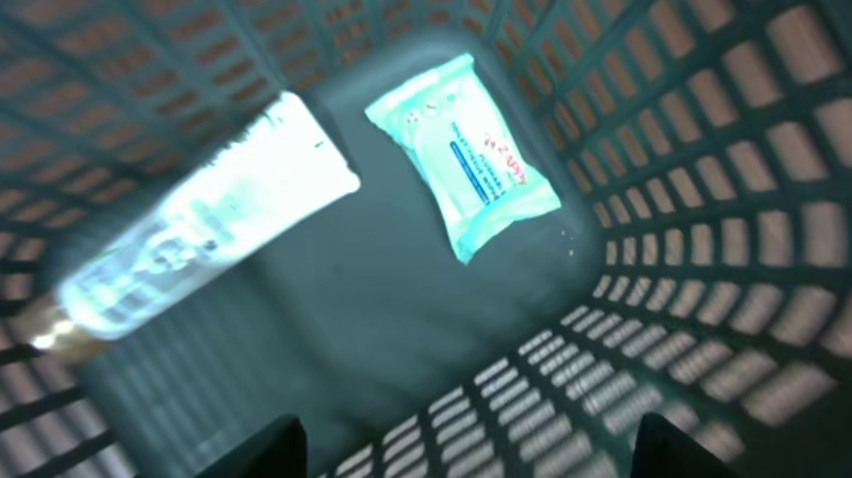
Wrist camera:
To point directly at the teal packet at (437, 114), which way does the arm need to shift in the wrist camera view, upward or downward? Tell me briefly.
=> Up in the wrist-cam view.
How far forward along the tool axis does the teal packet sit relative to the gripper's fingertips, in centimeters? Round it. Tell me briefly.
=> About 29 cm, forward only.
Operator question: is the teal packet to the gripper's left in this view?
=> yes
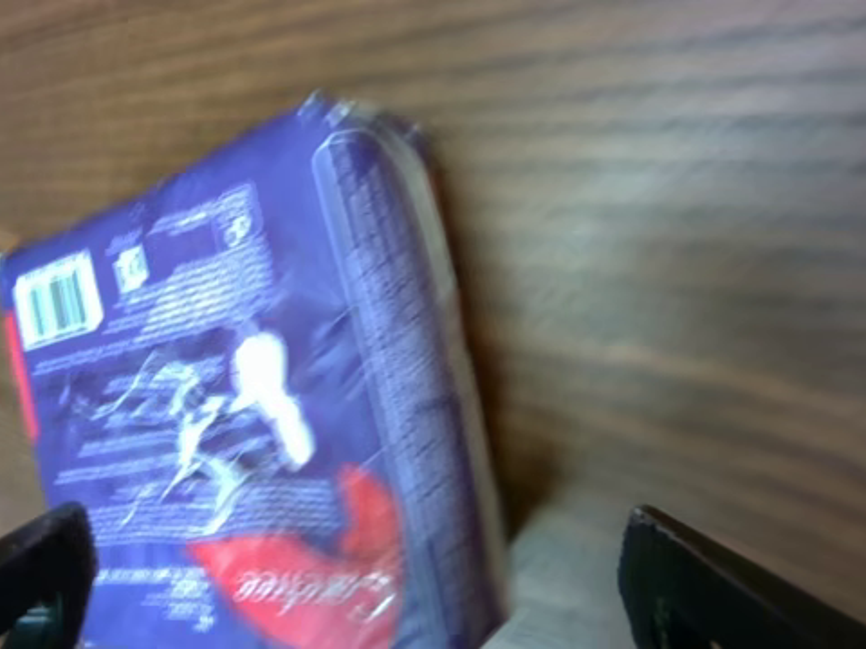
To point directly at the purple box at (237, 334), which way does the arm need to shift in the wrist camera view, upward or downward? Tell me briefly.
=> Up in the wrist-cam view.
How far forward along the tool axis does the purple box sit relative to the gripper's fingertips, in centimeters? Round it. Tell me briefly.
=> About 4 cm, forward only.
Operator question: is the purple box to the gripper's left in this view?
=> yes
